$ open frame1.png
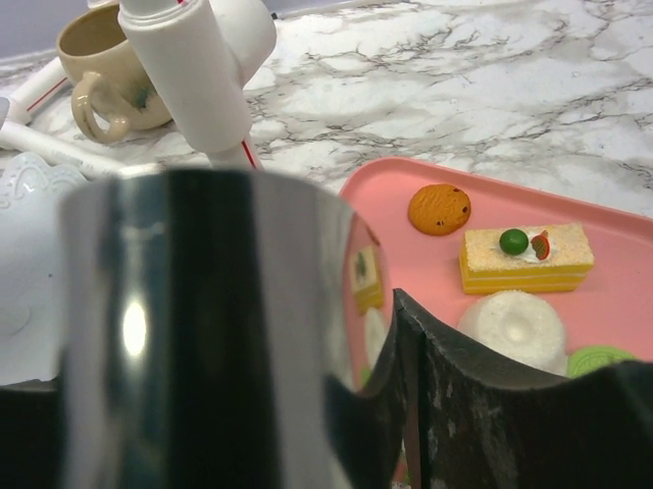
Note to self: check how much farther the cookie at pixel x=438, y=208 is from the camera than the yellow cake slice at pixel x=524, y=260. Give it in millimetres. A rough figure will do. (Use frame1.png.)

Just about 61 millimetres.

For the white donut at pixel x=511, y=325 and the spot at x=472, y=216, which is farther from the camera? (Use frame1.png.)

The spot at x=472, y=216, it's more distant.

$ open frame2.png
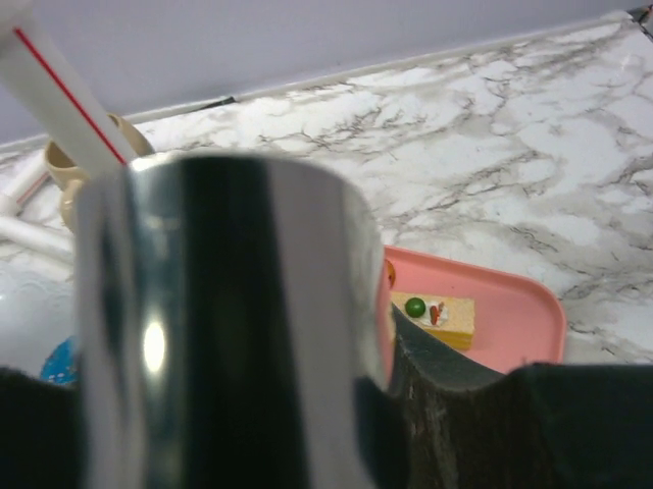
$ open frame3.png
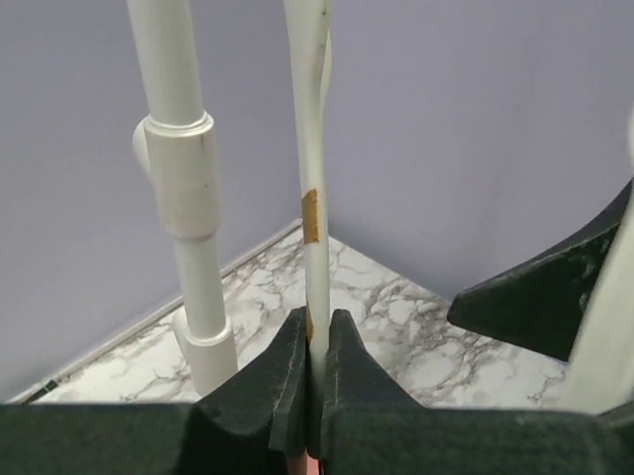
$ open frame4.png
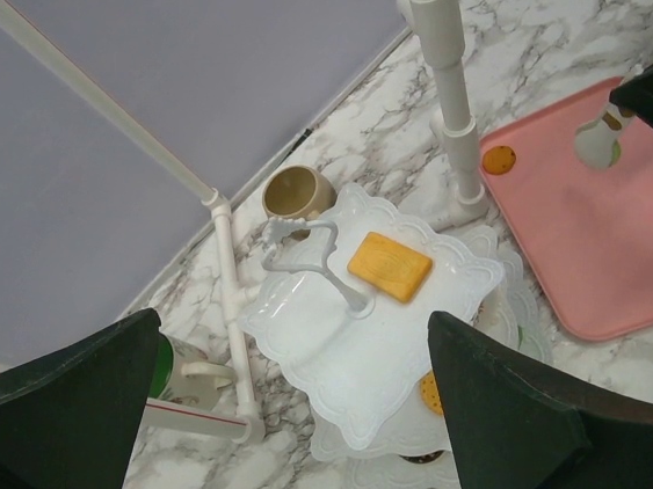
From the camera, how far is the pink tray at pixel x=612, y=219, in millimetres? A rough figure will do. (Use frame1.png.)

It's about 250 millimetres away.

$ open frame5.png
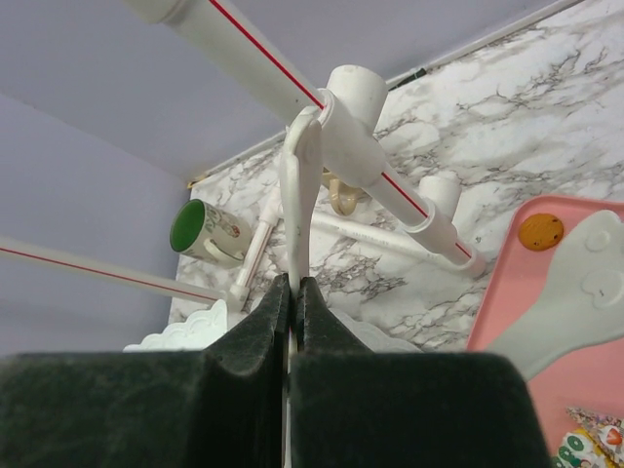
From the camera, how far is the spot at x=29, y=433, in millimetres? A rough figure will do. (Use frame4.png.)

78 millimetres, roughly.

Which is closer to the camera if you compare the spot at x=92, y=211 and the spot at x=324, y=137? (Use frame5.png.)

The spot at x=324, y=137.

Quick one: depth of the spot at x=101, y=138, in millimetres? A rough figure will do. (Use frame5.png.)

The depth is 830 millimetres.

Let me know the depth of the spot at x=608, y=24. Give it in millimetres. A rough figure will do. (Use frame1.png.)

Approximately 362 millimetres.

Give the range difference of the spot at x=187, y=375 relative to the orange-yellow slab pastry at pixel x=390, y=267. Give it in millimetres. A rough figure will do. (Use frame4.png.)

Depth difference is 238 millimetres.

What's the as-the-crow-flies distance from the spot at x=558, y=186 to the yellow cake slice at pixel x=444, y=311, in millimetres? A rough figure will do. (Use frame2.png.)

I get 186 millimetres.

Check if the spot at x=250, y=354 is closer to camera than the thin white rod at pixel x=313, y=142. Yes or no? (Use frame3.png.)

No.

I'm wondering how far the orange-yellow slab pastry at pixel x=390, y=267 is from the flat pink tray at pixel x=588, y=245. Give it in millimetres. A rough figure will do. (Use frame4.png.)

About 328 millimetres.

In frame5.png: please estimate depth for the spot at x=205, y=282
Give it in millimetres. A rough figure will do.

Approximately 778 millimetres.

